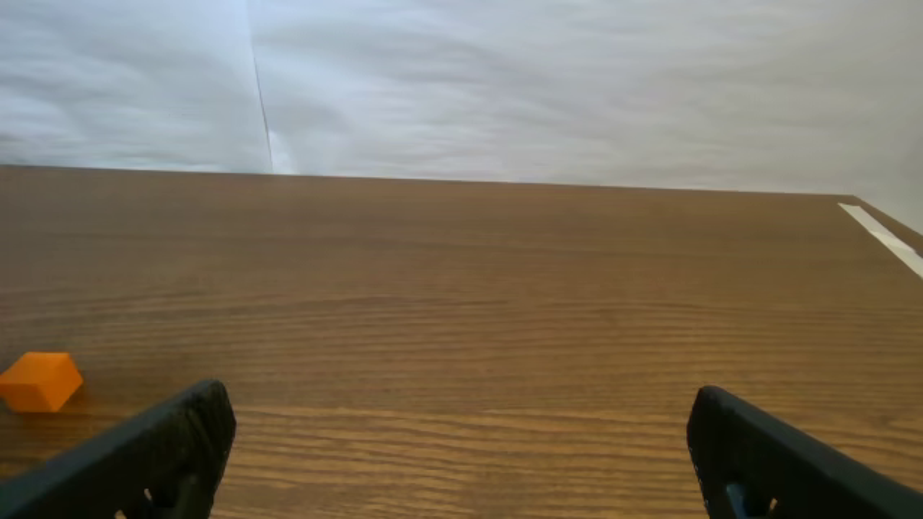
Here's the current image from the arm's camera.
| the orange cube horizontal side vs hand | left |
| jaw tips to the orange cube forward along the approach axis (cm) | 14.1 |
